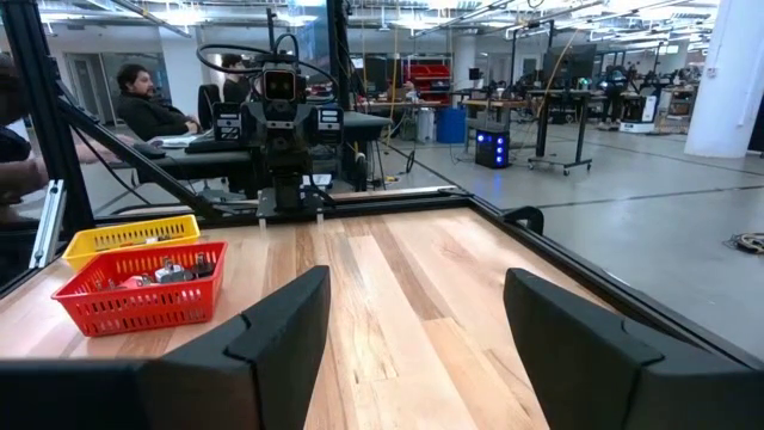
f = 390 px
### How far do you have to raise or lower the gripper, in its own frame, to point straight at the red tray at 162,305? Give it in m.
Down by 0.175m.

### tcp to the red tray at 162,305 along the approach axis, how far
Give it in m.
Roughly 0.254m.

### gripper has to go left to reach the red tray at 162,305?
yes

